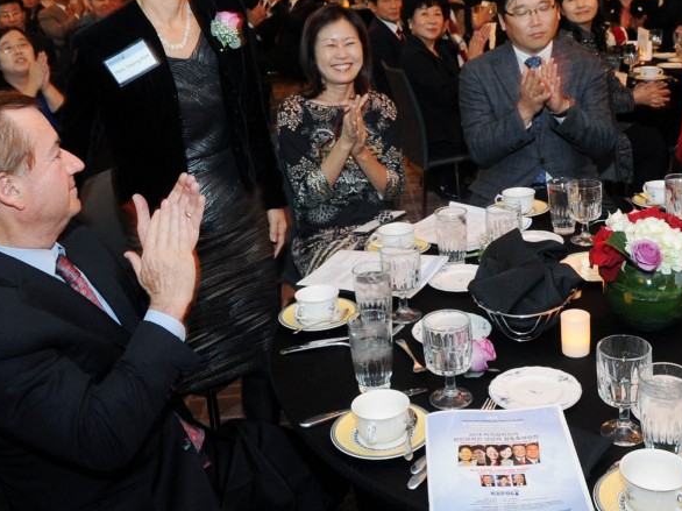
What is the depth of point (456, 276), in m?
2.12
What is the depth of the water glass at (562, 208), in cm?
238.7
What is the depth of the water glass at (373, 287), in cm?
180.9
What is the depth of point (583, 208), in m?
2.33
